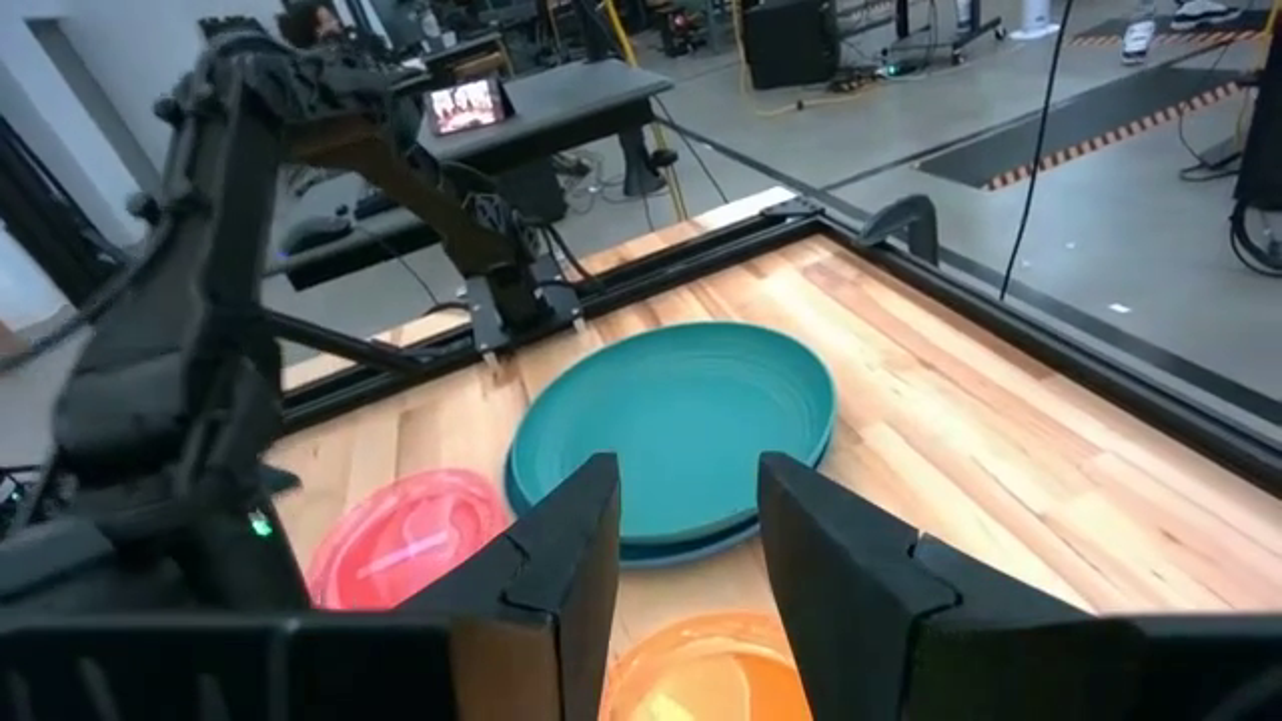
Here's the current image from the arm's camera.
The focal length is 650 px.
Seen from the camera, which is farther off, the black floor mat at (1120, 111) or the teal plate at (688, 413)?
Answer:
the black floor mat
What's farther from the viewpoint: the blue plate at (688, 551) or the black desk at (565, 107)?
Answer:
the black desk
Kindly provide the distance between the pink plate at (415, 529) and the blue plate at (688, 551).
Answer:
0.236 metres
